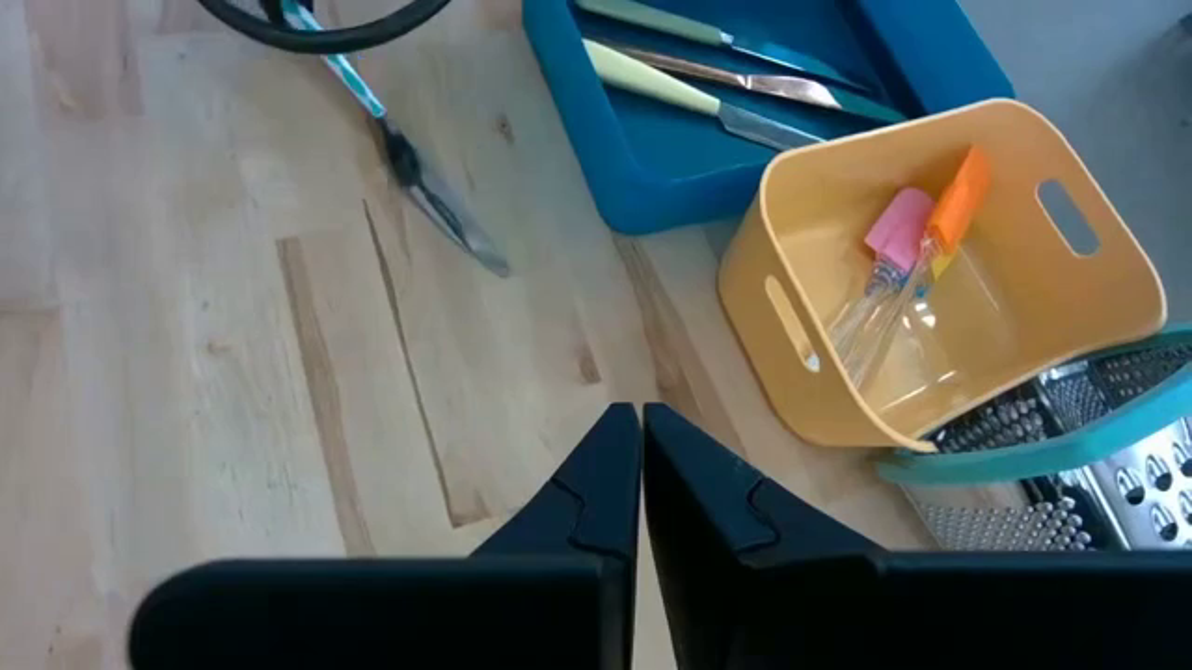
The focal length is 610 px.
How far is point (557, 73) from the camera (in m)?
0.33
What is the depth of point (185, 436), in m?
0.25
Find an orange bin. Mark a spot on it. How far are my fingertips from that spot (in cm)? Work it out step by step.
Where the fingertips would meet: pixel (652, 434), depth ≈ 10.9 cm
Orange bin: pixel (1032, 304), depth ≈ 35.9 cm
Ahead = object depth − fingertip depth = 35.9 − 10.9 = 25.0 cm
Right of the fingertips ≈ 25.2 cm
Down from the fingertips ≈ -3.4 cm
Straight-line distance = √(ahead² + right² + down²) = √(25.0² + 25.2² + (-3.4)²) = 35.7 cm
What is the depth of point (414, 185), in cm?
31.4
